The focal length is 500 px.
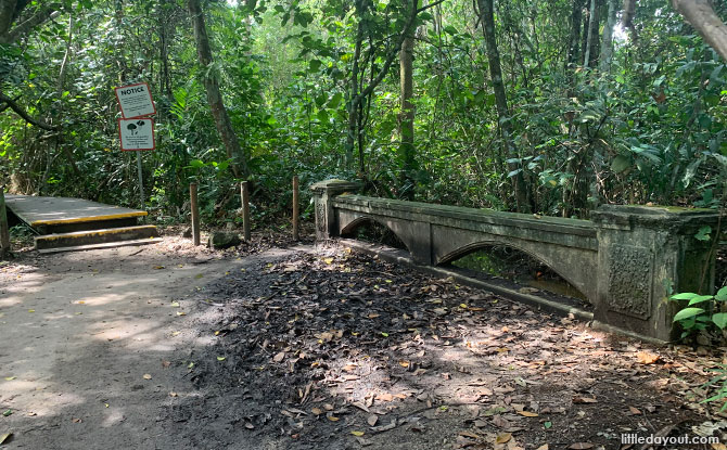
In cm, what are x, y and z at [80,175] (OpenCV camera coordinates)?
(-866, -153, 1543)

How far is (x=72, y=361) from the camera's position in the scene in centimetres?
427

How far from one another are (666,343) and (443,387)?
5.90 feet

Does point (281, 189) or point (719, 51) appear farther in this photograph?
point (281, 189)

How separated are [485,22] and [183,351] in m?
6.02

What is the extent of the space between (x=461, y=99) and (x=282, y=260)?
413cm

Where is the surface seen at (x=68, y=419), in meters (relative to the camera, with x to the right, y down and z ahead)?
(-1.98, 1.30, 3.38)

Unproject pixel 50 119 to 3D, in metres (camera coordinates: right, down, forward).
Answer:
(-9.17, -3.08, 14.75)

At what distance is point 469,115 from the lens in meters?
8.92

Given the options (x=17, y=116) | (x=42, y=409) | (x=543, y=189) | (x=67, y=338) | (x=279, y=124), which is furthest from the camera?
(x=17, y=116)

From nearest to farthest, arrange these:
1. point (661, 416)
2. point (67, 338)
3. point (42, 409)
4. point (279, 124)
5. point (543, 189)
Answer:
point (661, 416) → point (42, 409) → point (67, 338) → point (543, 189) → point (279, 124)

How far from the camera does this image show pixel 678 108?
5.96 meters

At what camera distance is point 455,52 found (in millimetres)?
9344

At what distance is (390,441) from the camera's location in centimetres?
304

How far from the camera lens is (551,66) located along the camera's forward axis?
9070 mm

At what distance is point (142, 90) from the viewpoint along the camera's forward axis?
32.1ft

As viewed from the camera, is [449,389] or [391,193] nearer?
[449,389]

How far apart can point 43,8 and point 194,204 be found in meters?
6.87

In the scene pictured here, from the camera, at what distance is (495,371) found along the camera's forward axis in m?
3.81

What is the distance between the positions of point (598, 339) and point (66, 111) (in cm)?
1558

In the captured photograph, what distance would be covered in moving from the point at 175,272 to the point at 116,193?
859 cm

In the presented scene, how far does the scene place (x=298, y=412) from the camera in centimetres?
347

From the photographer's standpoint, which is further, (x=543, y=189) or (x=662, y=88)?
(x=543, y=189)
